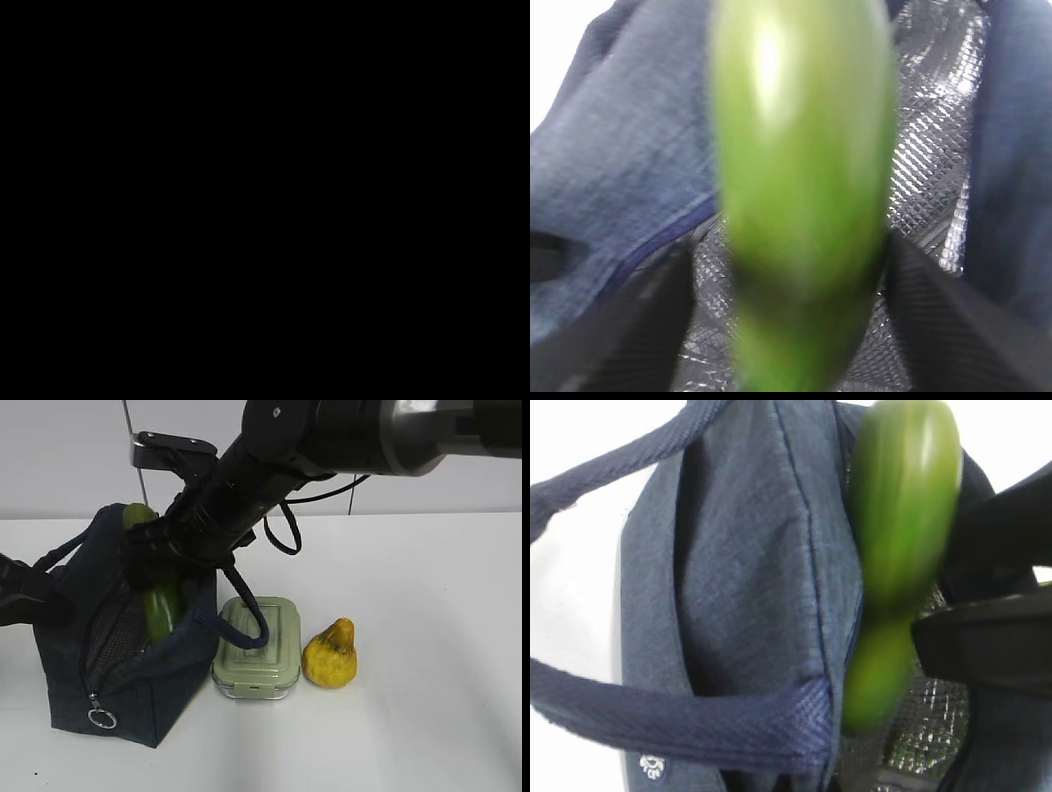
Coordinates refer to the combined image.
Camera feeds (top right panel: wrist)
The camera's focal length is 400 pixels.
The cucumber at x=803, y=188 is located 44 millimeters from the end effector's fingertips.
